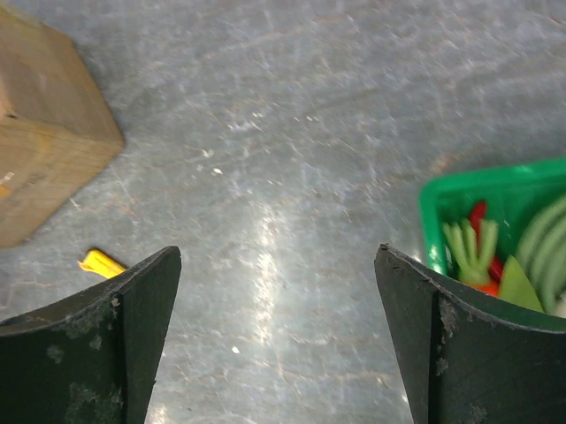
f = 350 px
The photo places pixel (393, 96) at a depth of 0.329 metres.
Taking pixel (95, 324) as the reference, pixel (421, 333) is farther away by 0.020 metres.
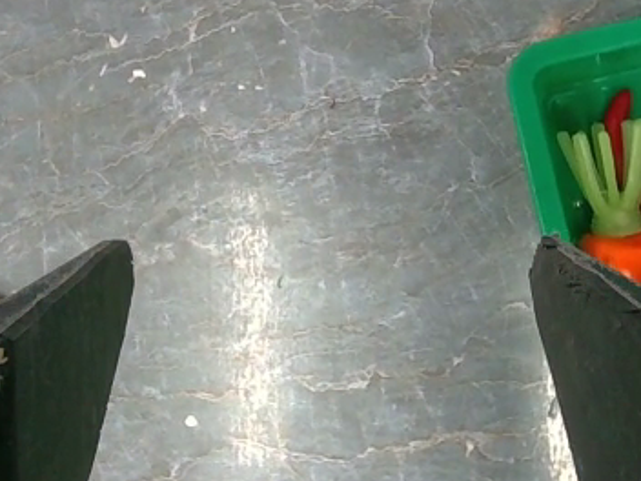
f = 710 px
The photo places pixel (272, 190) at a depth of 0.397 metres.
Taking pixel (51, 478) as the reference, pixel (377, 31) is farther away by 0.260 metres.
